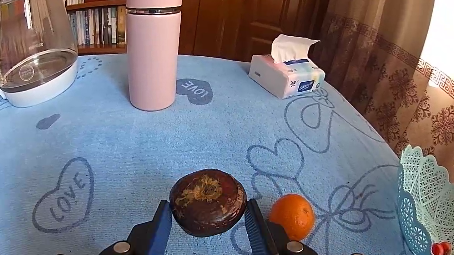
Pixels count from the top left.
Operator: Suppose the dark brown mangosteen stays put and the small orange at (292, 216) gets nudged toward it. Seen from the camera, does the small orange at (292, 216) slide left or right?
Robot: Left.
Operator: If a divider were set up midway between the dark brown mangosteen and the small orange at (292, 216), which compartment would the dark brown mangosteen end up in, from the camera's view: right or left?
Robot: Left.
